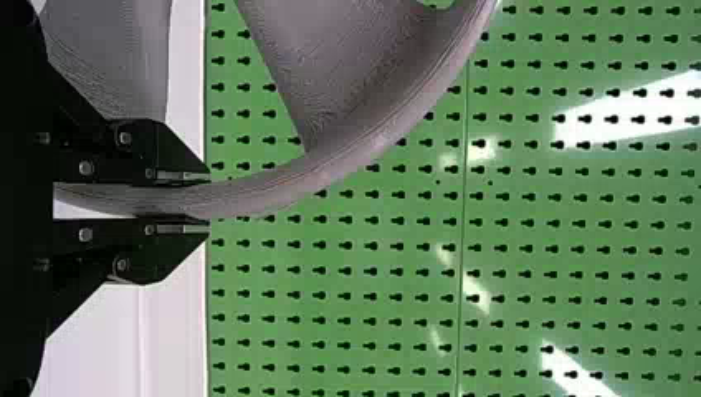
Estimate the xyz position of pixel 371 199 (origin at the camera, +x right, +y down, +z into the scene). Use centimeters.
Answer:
(3.6, -0.5, 68.1)

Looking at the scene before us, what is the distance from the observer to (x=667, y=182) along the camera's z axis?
665 mm

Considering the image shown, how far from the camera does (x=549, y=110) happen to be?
2.174 ft

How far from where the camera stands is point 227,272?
694 millimetres

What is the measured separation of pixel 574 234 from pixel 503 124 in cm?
25.0

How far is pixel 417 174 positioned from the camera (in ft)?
2.217

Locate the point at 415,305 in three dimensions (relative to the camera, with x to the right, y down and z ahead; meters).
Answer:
(0.123, 0.200, 0.691)

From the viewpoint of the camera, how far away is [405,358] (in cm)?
69.7

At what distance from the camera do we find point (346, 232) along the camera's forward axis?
68.6 cm

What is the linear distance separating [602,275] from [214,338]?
76.8 cm

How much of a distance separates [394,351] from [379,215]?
0.268 metres

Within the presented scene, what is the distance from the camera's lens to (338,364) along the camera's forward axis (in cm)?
70.0

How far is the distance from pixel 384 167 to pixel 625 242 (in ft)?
1.586

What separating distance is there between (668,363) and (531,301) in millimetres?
292

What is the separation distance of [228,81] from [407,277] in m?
0.505

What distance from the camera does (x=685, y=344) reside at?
68.3 cm

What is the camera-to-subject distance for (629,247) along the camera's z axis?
0.676 metres

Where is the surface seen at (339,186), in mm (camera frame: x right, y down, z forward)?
(-24, -30, 682)
